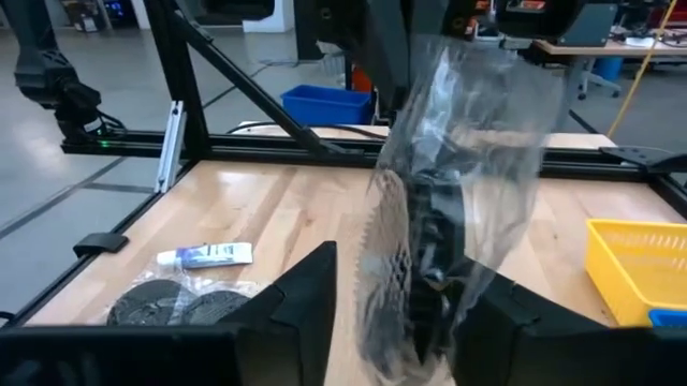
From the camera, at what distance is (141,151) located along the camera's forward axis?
63.5cm

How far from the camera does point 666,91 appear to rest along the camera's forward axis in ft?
11.103

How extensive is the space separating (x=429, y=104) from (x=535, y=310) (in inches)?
1.92

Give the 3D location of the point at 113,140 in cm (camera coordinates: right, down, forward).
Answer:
(-44.6, -10.5, 66.1)

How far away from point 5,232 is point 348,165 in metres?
2.186

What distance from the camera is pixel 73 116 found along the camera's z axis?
615mm

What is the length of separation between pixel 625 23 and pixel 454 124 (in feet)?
8.471

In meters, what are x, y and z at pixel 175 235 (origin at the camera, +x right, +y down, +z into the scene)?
(-0.218, 0.051, 0.443)

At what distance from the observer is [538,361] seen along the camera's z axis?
52 mm

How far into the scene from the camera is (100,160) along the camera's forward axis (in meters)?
2.471

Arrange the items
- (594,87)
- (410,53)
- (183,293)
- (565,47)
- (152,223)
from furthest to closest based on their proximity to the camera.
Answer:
1. (594,87)
2. (565,47)
3. (152,223)
4. (183,293)
5. (410,53)

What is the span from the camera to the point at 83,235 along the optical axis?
5.815ft

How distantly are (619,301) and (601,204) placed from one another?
0.715ft

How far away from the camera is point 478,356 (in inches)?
2.80

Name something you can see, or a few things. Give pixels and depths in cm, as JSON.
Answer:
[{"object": "packet", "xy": [429, 214], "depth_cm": 7.5}]

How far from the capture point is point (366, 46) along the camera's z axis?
4.97 inches

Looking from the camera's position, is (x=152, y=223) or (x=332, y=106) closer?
(x=152, y=223)

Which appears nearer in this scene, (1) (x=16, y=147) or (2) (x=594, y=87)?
(1) (x=16, y=147)
